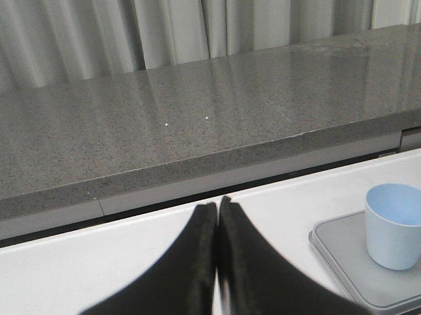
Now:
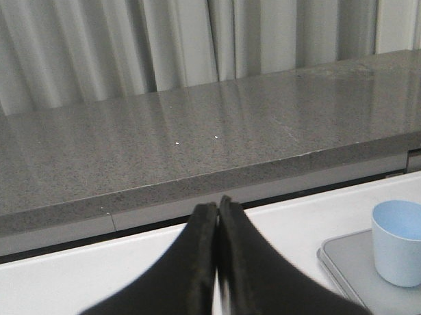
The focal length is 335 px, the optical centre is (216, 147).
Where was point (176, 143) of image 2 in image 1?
[166, 125]
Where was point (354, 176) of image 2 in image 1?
[348, 156]
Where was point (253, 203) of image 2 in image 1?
[244, 185]
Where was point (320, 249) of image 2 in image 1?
[312, 231]
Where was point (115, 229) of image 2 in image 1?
[103, 213]
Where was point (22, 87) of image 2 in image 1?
[4, 67]
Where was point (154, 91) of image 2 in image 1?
[143, 69]
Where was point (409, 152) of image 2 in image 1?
[403, 131]
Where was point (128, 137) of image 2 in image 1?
[115, 118]
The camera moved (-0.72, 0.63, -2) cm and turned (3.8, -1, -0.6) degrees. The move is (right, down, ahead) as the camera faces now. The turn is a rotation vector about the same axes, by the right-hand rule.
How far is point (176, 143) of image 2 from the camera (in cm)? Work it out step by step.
Same point in image 1: (166, 125)
Lens distortion: small
Corrected for the turn = (166, 125) rotated by (-3.8, 1, 0.6) degrees = (172, 147)
Parallax in x = 172 - 176 = -4 px, too small to triangulate
Depth by eye ≈ 72.4 cm
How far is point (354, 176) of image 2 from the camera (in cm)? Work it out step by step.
Same point in image 1: (348, 156)
Lens distortion: small
Corrected for the turn = (348, 156) rotated by (-3.8, 1, 0.6) degrees = (355, 180)
Parallax in y = 180 - 176 = 4 px, too small to triangulate
Depth by eye ≈ 67.5 cm
